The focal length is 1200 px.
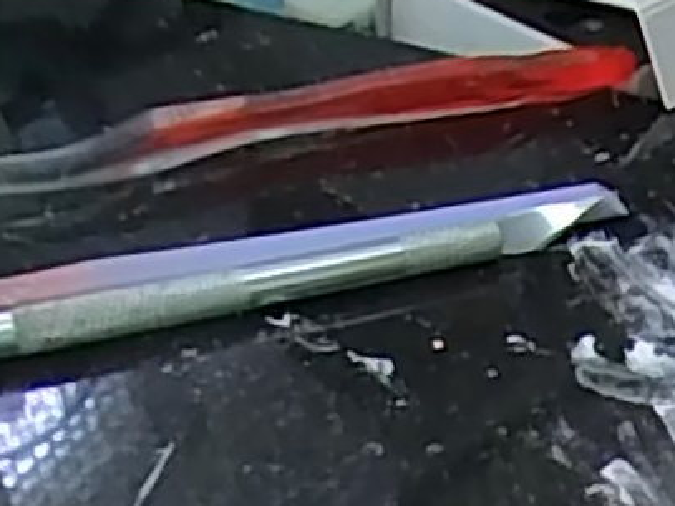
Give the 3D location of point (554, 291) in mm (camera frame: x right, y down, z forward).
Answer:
(40, 7, 219)

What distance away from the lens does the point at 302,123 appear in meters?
0.26

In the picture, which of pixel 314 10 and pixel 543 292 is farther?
pixel 314 10

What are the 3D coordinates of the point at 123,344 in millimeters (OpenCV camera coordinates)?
(-37, 16, 211)

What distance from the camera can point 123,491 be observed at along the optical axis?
0.18 metres

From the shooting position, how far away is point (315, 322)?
0.21 metres

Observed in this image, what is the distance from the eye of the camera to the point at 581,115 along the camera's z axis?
0.27m

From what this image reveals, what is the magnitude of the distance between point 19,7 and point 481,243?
0.673 feet

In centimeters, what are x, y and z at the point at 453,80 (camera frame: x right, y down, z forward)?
(2.5, -3.7, 26.3)

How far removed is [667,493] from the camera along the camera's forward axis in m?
0.18

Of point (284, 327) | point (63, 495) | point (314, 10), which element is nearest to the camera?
point (63, 495)

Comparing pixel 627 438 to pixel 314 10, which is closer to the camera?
pixel 627 438

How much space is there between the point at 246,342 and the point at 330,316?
1.6 cm

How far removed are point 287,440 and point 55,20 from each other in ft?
0.72

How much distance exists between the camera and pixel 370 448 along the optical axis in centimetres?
18.8

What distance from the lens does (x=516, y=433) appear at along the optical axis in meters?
0.19

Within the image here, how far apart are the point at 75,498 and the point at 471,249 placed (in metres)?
0.09

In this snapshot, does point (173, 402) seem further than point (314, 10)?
No

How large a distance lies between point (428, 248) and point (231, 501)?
0.06 m

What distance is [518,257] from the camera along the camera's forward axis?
225 millimetres

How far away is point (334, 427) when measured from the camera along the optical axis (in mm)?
193

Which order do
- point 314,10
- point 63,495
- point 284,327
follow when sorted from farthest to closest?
point 314,10, point 284,327, point 63,495

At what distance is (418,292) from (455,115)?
63 mm
